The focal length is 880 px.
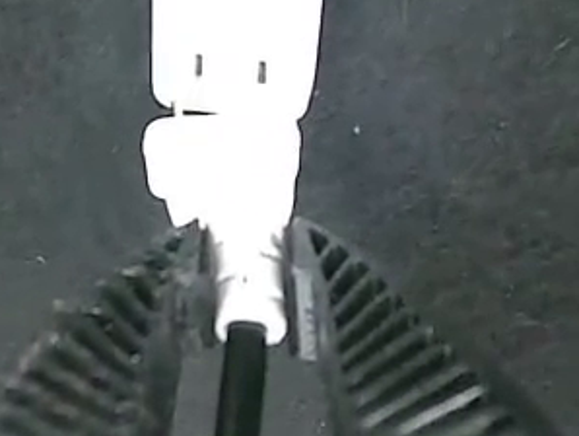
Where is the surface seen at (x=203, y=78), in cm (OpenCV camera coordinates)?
(-1.4, -2.2, 14.1)

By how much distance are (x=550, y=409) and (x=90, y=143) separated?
0.420ft

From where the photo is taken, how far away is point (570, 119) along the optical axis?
0.580 feet

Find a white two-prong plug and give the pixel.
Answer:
[220, 170]

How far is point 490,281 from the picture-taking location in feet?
0.66

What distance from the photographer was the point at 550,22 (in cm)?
16.6

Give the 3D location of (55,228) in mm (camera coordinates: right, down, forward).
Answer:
(-54, 2, 204)

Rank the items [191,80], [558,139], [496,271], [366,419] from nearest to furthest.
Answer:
[366,419] < [191,80] < [558,139] < [496,271]

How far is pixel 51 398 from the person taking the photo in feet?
0.31

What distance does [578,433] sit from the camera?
0.23m

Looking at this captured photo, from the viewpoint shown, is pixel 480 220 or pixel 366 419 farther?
pixel 480 220

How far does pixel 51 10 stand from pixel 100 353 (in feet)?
0.31

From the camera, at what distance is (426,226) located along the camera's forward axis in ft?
0.64

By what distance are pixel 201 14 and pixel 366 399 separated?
72 mm

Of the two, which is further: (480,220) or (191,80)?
(480,220)

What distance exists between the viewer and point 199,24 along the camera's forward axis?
0.460ft

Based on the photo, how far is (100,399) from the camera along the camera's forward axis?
9.5cm
